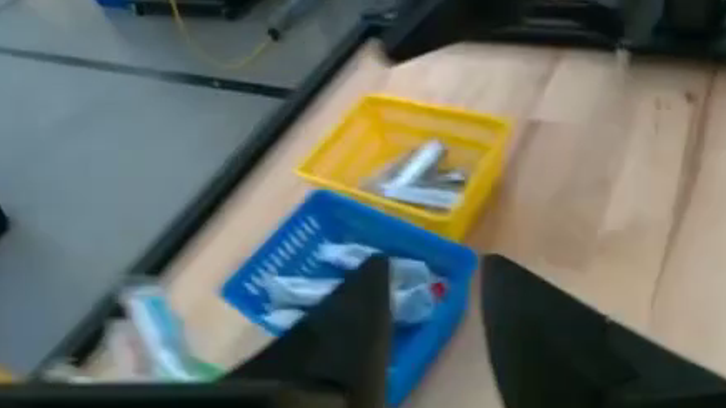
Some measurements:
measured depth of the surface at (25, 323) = 69.4 inches
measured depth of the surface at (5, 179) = 95.6 inches
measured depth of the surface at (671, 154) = 16.6 inches
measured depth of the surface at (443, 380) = 13.9 inches
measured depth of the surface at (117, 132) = 96.2 inches
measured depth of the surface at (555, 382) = 2.7 inches
